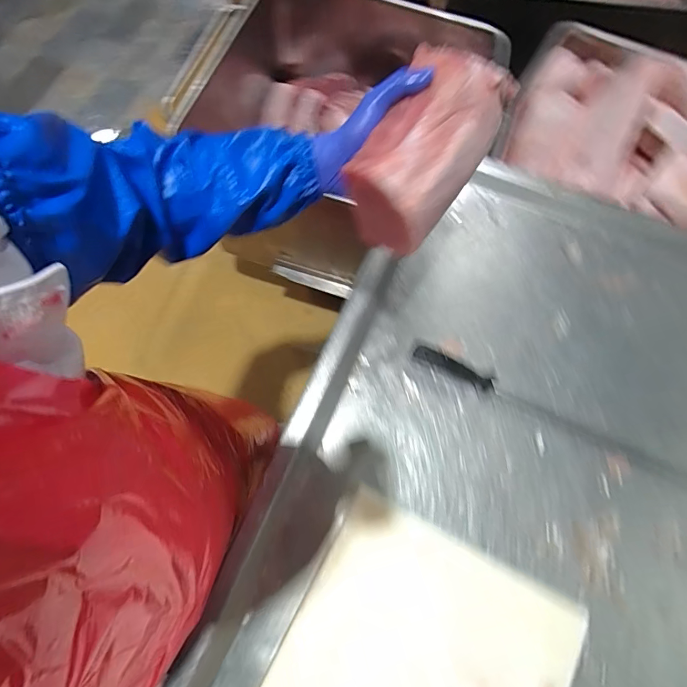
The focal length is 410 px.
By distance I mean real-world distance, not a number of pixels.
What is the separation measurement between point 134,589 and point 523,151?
0.984 m

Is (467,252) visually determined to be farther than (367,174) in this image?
Yes

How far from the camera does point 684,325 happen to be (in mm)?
612

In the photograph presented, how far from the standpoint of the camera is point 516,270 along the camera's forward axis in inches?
25.28

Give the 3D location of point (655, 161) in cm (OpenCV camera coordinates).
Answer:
(62.4, -36.7, 81.1)

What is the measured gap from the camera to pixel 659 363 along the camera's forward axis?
608mm

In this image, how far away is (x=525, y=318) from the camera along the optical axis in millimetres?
621

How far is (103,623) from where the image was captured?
0.761 ft

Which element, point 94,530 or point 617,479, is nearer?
point 94,530

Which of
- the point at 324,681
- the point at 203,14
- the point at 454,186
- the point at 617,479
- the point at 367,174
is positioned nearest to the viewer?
the point at 367,174

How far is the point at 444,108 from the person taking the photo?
1.138 feet

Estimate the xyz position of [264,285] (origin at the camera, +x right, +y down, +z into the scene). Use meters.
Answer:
(-0.292, -0.217, 1.497)

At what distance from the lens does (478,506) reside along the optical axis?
0.549 m

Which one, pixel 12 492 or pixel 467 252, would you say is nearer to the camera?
pixel 12 492

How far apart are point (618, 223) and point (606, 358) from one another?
0.218 metres

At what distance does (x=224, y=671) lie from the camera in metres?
0.485

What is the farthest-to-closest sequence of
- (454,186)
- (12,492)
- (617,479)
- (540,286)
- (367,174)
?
(540,286) → (617,479) → (454,186) → (367,174) → (12,492)

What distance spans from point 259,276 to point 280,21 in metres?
0.818

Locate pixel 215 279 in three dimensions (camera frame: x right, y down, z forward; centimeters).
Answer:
(-47.1, -23.8, 147.9)

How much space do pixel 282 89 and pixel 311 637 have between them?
1.440 m

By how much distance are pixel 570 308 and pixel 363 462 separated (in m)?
0.393

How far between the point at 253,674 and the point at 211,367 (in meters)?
1.042

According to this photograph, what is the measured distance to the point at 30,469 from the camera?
17.5 cm
